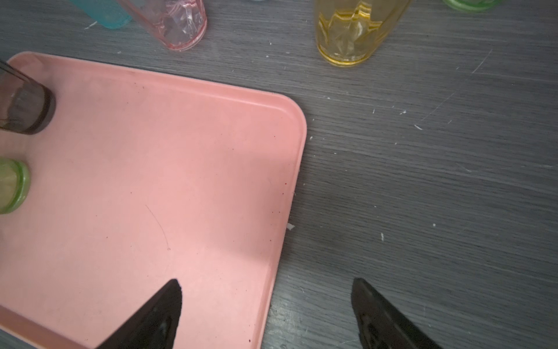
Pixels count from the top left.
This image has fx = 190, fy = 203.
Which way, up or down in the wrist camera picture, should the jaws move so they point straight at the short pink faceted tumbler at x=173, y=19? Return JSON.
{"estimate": "up"}
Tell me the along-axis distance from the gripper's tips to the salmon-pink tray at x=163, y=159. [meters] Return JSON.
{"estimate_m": 0.13}
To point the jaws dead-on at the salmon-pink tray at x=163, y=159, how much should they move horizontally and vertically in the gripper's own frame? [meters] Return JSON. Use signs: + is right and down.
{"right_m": -0.11, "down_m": -0.01}
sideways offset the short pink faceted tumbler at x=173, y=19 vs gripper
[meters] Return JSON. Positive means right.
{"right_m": -0.09}
